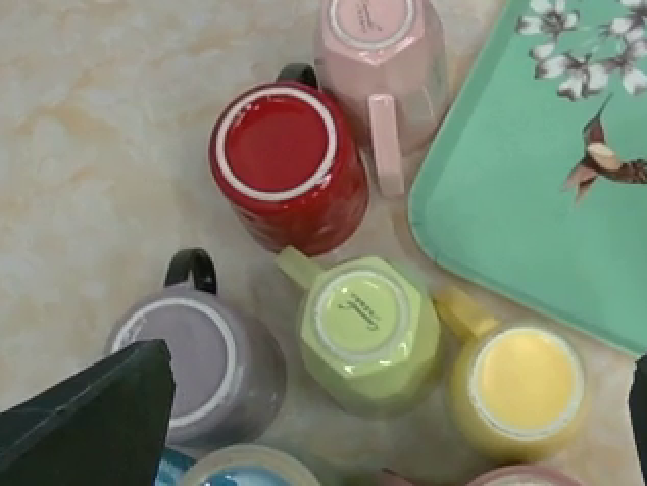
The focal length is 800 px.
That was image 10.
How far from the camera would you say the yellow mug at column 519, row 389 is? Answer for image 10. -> 15.0 in
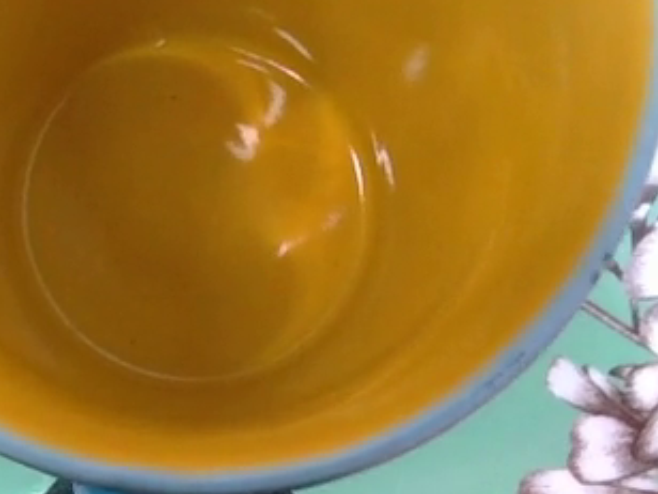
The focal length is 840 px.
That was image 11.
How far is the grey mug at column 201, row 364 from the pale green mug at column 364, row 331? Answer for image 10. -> 3.7 in
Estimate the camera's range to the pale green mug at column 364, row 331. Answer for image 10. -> 15.6 in
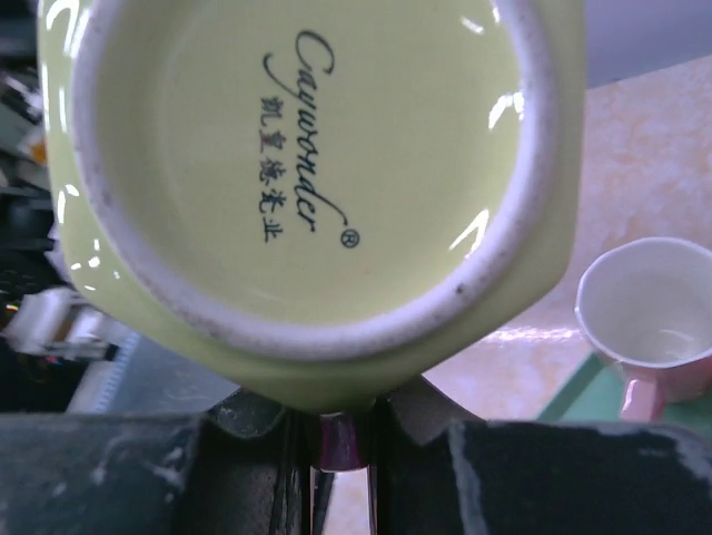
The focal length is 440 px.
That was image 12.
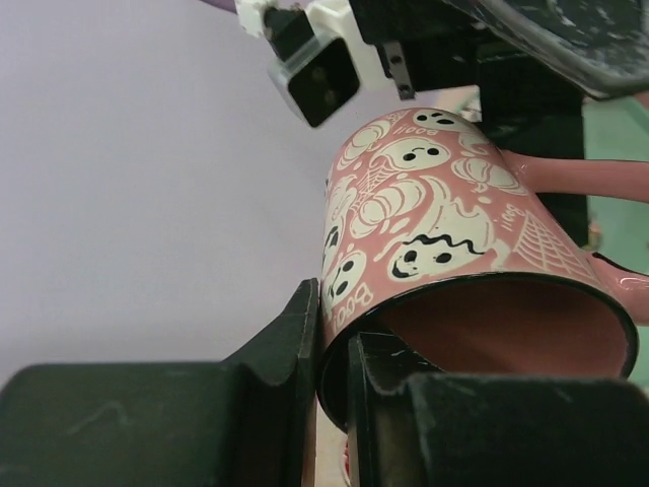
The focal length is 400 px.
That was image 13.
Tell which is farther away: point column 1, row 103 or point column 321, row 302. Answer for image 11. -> point column 321, row 302
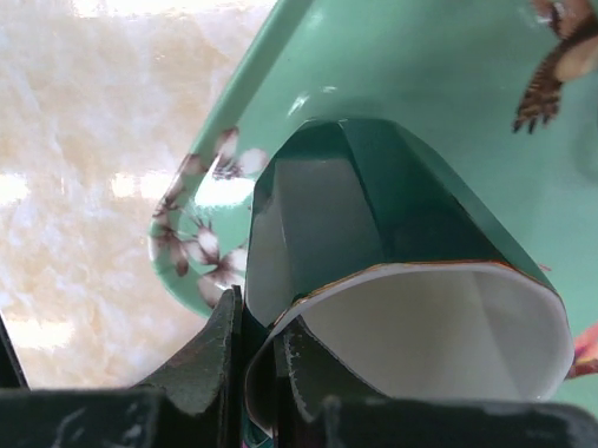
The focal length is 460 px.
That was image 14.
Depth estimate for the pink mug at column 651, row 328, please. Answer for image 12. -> 11.8 in
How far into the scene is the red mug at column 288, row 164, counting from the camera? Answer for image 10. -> 17.9 in
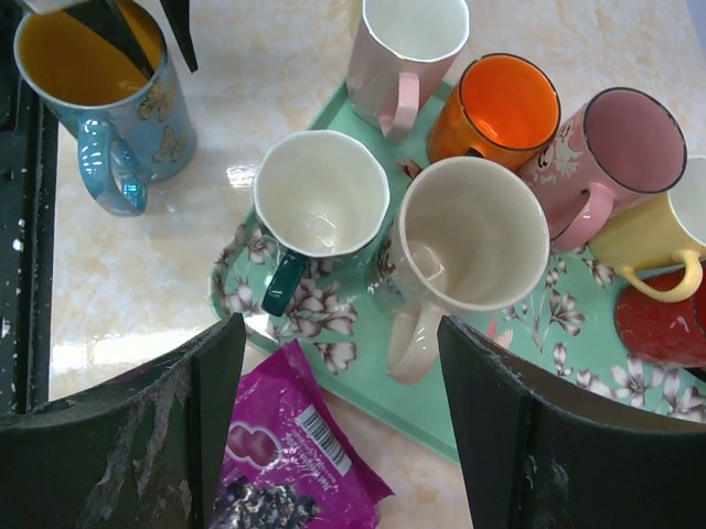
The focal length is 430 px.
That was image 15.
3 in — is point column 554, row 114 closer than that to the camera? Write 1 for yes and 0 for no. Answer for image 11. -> 0
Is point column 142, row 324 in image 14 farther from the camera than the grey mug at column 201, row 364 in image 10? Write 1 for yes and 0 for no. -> 0
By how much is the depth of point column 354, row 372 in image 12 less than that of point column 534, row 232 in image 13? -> 1.1 in
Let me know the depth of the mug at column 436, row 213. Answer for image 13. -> 4.2 in
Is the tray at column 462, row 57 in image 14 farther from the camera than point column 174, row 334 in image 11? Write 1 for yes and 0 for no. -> 1
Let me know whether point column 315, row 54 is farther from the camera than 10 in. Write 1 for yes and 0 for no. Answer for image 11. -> 0
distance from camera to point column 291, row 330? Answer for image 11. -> 6.7 in
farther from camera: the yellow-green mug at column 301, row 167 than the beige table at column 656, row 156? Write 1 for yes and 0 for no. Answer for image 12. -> 0
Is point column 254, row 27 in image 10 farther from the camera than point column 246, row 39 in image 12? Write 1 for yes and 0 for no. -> 1
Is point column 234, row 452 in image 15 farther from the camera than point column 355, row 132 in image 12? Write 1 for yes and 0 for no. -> 1
